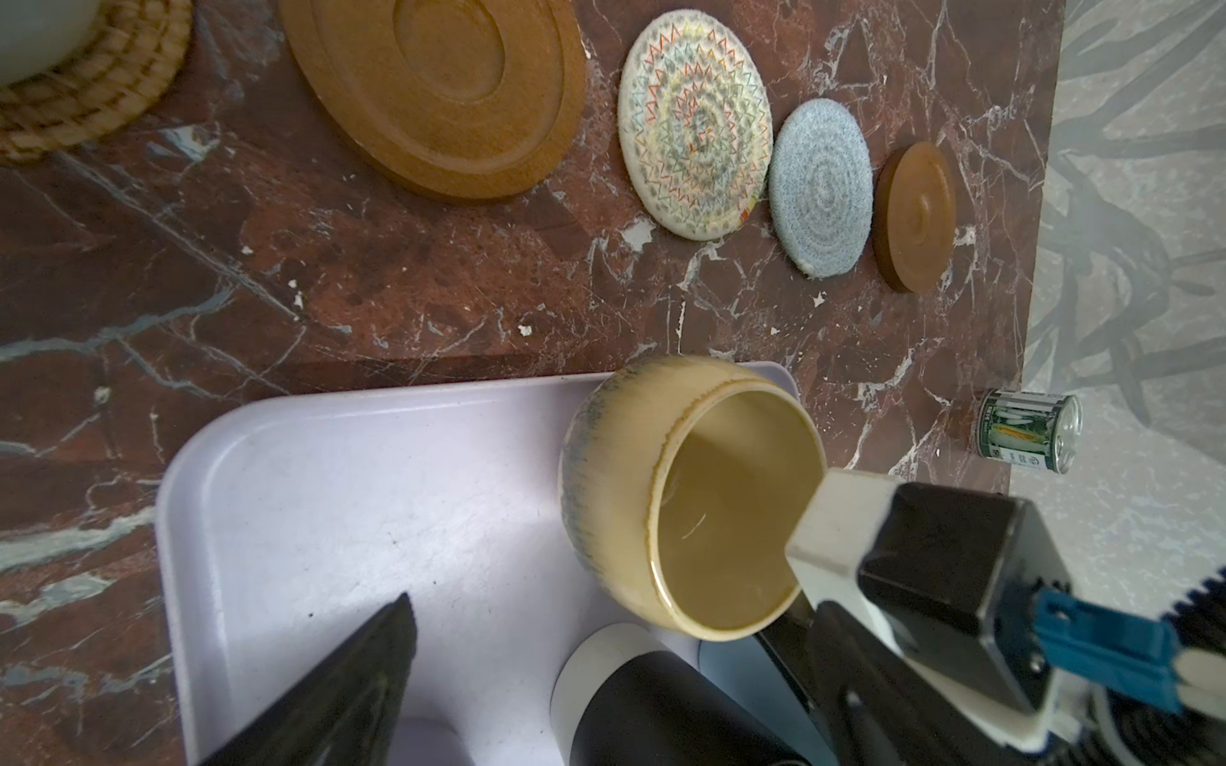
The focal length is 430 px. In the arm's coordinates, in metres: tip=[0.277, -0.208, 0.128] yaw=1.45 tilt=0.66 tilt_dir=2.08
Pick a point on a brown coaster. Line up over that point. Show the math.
Brown coaster: at (449, 86)
Going straight down, the gripper lands at: (474, 481)
Offset right in the image ≈ -0.006 m
Offset up in the image ≈ 0.151 m
Image right, in the arm's axes = (cos(yaw), sin(yaw)) = (cos(1.45), sin(1.45)) = (0.121, 0.993)
Image up, in the arm's axes = (-sin(yaw), cos(yaw)) = (-0.993, 0.121)
Move = offset right × image right + offset up × image up = -0.006 × (0.121, 0.993) + 0.151 × (-0.993, 0.121) = (-0.151, 0.012) m
Goal = tip + move = (0.277, -0.208) + (-0.151, 0.012) = (0.126, -0.196) m
Distance to move = √((-0.151)² + 0.012²) = 0.151 m
Lined up before the move (within 0.02 m)? 0.151 ≥ 0.02, so no
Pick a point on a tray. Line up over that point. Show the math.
Tray: at (329, 501)
Going straight down, the gripper lands at: (474, 481)
Offset right in the image ≈ -0.054 m
Offset up in the image ≈ 0.003 m
Image right, in the arm's axes = (cos(yaw), sin(yaw)) = (cos(1.45), sin(1.45)) = (0.121, 0.993)
Image up, in the arm's axes = (-sin(yaw), cos(yaw)) = (-0.993, 0.121)
Move = offset right × image right + offset up × image up = -0.054 × (0.121, 0.993) + 0.003 × (-0.993, 0.121) = (-0.010, -0.053) m
Goal = tip + move = (0.277, -0.208) + (-0.010, -0.053) = (0.267, -0.261) m
Distance to move = √((-0.010)² + (-0.053)²) = 0.054 m
Lined up before the move (within 0.02 m)? 0.054 ≥ 0.02, so no
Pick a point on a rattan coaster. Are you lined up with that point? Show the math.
Rattan coaster: at (112, 78)
Going straight down, the gripper lands at: (474, 481)
Offset right in the image ≈ -0.098 m
Offset up in the image ≈ 0.130 m
Image right, in the arm's axes = (cos(yaw), sin(yaw)) = (cos(1.45), sin(1.45)) = (0.121, 0.993)
Image up, in the arm's axes = (-sin(yaw), cos(yaw)) = (-0.993, 0.121)
Move = offset right × image right + offset up × image up = -0.098 × (0.121, 0.993) + 0.130 × (-0.993, 0.121) = (-0.141, -0.082) m
Goal = tip + move = (0.277, -0.208) + (-0.141, -0.082) = (0.136, -0.290) m
Distance to move = √((-0.141)² + (-0.082)²) = 0.163 m
Lined up (within 0.02 m)? 0.163 ≥ 0.02, so no
